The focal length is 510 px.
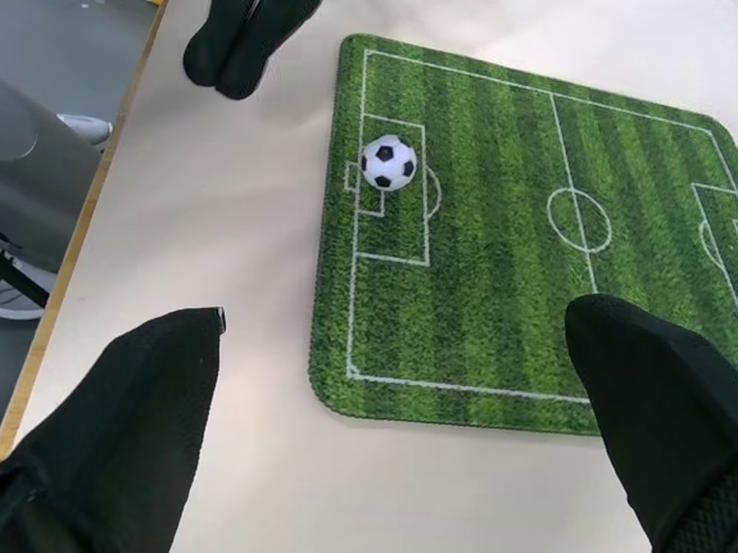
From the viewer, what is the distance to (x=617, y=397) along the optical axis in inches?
3.32

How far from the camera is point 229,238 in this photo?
0.19 meters

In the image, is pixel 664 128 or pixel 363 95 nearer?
pixel 363 95

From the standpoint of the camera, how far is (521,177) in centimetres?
23.4

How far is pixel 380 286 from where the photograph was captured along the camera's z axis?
18.9 centimetres

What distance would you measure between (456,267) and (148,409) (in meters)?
0.15

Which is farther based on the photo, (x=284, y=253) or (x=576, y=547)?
(x=284, y=253)

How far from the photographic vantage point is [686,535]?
0.07m

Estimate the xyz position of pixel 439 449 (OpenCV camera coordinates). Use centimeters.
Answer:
(2.3, 5.7, 16.4)

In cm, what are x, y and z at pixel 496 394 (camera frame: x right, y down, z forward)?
(4.4, 4.1, 17.6)

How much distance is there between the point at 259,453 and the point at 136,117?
144mm

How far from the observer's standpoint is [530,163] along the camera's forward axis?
9.49 inches

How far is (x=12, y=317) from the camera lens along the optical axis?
820mm

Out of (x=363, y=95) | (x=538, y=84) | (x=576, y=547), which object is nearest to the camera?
(x=576, y=547)

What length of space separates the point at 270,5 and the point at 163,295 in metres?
0.10

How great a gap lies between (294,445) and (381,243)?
83 millimetres

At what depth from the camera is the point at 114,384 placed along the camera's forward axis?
0.07 m

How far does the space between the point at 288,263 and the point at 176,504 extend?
11.6cm

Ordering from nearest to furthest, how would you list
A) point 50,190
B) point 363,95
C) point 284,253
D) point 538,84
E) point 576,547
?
point 576,547, point 284,253, point 363,95, point 538,84, point 50,190

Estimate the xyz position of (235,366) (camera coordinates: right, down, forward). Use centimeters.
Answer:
(-4.3, 2.9, 16.5)

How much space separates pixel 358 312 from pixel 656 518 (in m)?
0.12

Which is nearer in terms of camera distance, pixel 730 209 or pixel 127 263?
pixel 127 263

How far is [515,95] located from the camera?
265 mm
